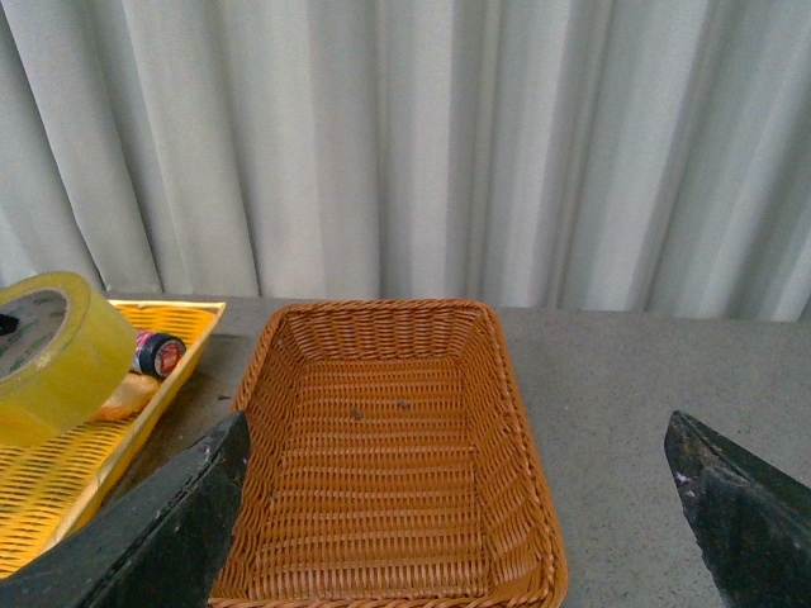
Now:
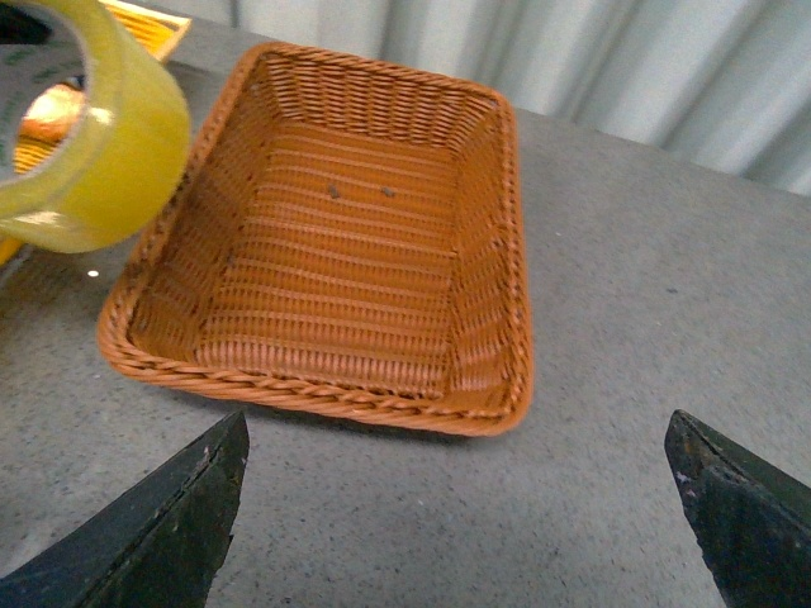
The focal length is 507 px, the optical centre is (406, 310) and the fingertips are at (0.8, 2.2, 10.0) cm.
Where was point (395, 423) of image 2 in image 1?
out of view
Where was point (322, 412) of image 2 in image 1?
out of view
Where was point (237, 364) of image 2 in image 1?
[287, 595]
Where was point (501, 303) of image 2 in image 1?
[520, 485]
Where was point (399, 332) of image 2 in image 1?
[435, 533]
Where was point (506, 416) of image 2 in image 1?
[546, 598]
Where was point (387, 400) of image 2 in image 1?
[428, 603]
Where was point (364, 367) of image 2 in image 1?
[407, 576]
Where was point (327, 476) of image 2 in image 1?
out of view
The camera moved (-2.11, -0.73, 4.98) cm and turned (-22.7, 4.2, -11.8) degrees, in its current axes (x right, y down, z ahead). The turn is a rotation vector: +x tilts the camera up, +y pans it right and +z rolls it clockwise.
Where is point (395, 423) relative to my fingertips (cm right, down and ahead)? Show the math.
Match in image 1: out of view, so can't triangulate
Depth ≈ 26.3 cm
Right of the camera = (x - centre x) · depth / focal length = (395 - 406) · 26.3 / 507 = -0.6 cm
Down from the camera = (y - centre y) · depth / focal length = (423 - 310) · 26.3 / 507 = 5.9 cm
Offset = (right, down, depth) - fingertips = (-0.6, 5.9, 26.3) - (0.8, 2.2, 10.0) = (-1.4, 3.7, 16.3) cm
Would the fingertips close on that exact spot? no
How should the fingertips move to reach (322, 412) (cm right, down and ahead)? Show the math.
Match in image 1: out of view, so can't triangulate
Depth ≈ 25.8 cm
Right of the camera = (x - centre x) · depth / focal length = (322 - 406) · 25.8 / 507 = -4.3 cm
Down from the camera = (y - centre y) · depth / focal length = (412 - 310) · 25.8 / 507 = 5.2 cm
Offset = (right, down, depth) - fingertips = (-4.3, 5.2, 25.8) - (0.8, 2.2, 10.0) = (-5.1, 3.0, 15.8) cm
Would the fingertips close on that exact spot? no
